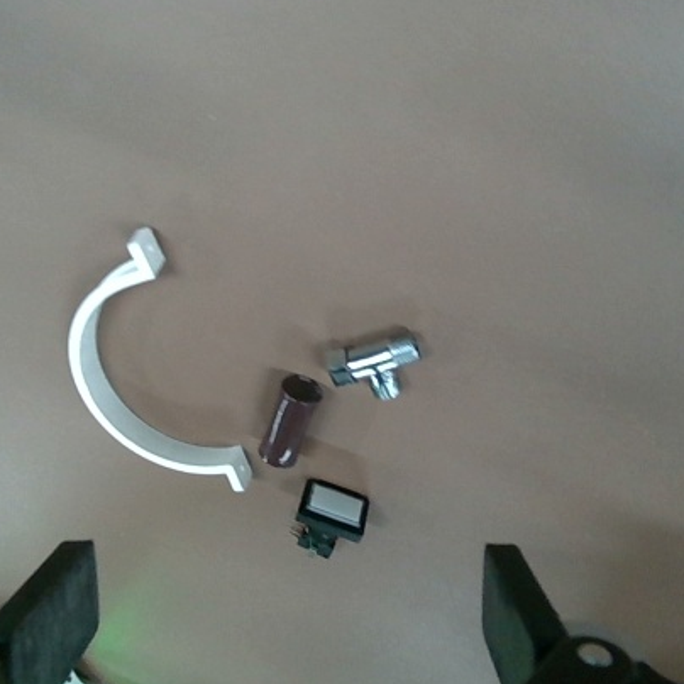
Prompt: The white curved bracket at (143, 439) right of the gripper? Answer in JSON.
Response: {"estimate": false}

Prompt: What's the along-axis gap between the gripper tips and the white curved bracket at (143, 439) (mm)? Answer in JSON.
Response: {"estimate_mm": 314}

